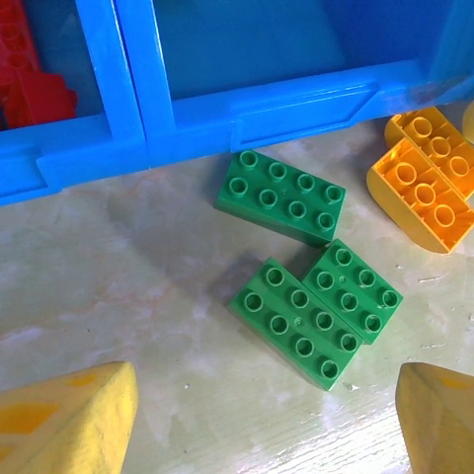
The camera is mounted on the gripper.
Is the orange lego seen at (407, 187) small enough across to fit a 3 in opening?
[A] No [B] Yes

B

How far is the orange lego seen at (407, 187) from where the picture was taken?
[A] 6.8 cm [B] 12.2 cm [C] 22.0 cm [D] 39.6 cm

C

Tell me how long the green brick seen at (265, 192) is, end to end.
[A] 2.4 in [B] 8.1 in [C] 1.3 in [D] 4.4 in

A

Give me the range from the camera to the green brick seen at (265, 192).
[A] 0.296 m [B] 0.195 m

B

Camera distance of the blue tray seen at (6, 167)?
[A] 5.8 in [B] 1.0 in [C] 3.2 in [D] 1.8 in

A

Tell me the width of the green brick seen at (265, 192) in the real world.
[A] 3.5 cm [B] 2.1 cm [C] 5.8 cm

A

